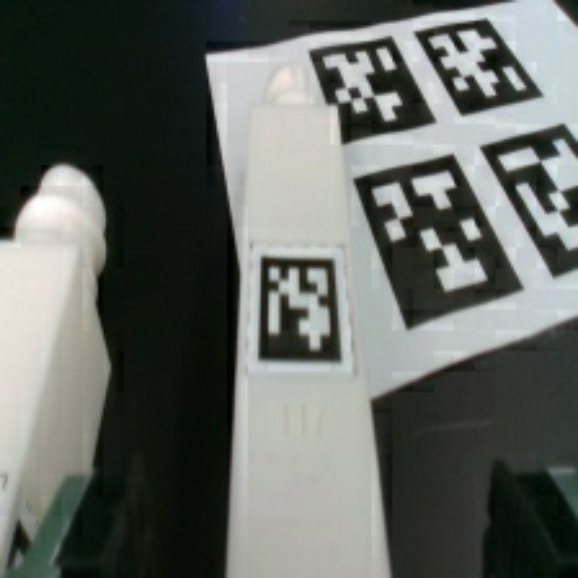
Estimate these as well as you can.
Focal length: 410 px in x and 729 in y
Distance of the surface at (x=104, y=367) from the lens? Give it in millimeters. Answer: 122
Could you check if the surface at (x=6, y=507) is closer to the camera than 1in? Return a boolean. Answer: False
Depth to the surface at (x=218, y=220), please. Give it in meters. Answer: 0.161
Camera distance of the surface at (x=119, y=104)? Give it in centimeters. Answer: 19.1
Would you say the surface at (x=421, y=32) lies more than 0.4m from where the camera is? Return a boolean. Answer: False
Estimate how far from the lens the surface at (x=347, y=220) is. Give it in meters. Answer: 0.111
